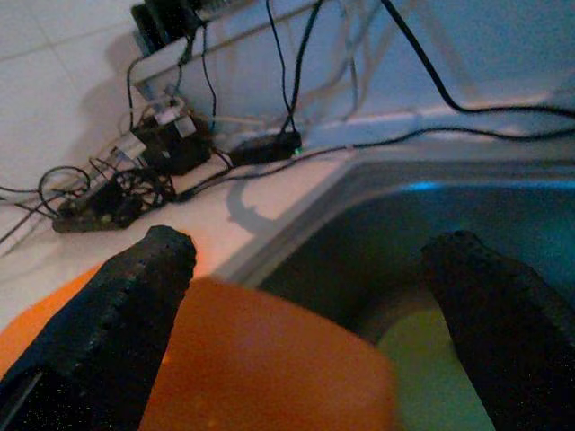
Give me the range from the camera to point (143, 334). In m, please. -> 0.072 meters, roughly.
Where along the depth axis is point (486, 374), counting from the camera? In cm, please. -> Depth: 7.6 centimeters.
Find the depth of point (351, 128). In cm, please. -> Close to 52.8 centimeters.
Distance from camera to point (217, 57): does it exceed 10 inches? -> Yes
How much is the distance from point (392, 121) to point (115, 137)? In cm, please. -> Estimated: 68.3 centimeters.
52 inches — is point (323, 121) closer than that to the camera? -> Yes
